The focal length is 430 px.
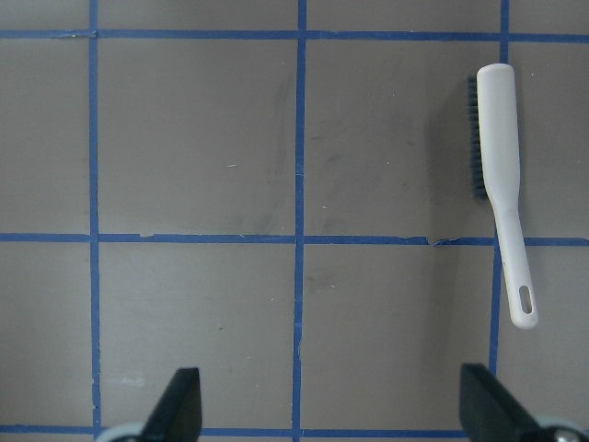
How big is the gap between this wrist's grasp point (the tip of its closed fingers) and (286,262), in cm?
35.1

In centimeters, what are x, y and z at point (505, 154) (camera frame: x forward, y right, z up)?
(45.1, 22.2, 7.2)

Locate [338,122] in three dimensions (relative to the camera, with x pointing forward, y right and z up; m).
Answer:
(0.500, 0.050, 0.117)

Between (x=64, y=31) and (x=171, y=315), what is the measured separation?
0.354 metres

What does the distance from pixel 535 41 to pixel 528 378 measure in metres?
0.401

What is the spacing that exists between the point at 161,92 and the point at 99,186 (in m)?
0.133

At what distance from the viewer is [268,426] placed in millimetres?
523

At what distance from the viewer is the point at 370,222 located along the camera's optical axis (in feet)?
1.663

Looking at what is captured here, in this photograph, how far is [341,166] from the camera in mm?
503

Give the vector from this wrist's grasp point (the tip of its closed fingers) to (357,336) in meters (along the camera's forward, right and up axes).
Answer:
(0.355, 0.062, -0.080)

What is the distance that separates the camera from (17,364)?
51.9 centimetres

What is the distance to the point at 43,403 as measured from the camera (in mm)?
522

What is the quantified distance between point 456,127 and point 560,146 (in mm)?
125

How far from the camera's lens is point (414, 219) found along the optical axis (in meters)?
0.507

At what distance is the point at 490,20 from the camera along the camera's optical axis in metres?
0.492

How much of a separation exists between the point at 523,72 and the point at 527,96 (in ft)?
0.092

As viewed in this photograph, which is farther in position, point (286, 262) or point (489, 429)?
point (286, 262)

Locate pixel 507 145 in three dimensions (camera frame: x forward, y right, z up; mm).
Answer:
(450, 223, 82)

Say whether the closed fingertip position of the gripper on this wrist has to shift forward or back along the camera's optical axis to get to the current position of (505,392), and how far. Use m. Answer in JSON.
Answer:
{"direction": "back", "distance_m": 0.036}

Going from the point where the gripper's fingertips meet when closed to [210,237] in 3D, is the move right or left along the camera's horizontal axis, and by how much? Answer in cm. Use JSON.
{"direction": "left", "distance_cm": 11.4}

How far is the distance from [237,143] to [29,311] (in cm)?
32.4

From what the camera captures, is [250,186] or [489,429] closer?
[489,429]

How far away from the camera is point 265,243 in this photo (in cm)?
50.9

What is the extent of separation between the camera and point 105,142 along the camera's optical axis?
50.2 cm
